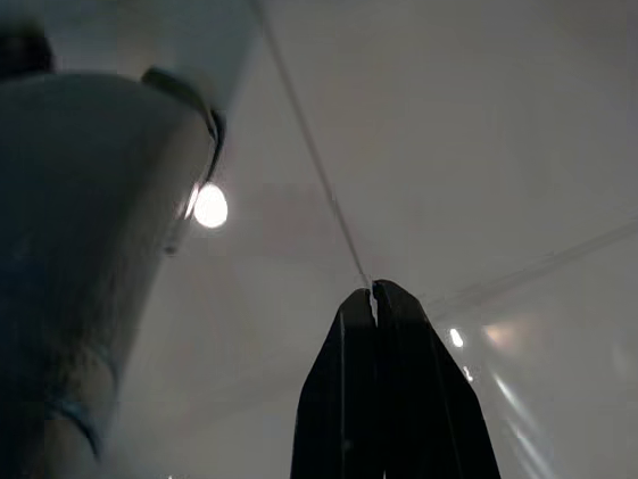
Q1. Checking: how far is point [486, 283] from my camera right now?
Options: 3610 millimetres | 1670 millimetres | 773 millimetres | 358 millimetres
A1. 773 millimetres

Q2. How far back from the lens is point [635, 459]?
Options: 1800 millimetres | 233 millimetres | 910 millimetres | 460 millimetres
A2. 910 millimetres

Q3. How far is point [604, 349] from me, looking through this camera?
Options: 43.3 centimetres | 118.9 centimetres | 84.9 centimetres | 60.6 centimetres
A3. 84.9 centimetres

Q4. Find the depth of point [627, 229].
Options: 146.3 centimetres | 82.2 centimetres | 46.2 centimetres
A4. 82.2 centimetres

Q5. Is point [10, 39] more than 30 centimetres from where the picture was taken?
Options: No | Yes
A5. Yes

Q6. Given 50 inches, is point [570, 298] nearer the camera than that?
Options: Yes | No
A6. Yes

